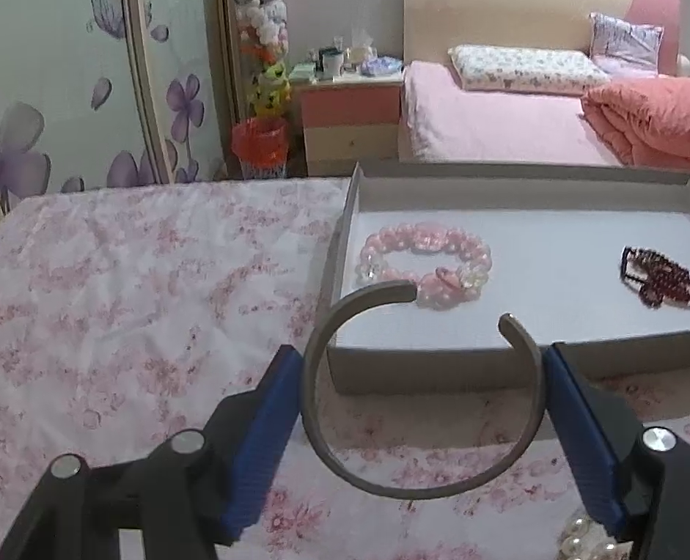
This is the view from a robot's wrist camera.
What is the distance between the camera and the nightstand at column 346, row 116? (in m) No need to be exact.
1.9
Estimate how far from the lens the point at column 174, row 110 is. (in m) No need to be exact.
1.6
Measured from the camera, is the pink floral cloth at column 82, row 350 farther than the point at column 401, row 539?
yes
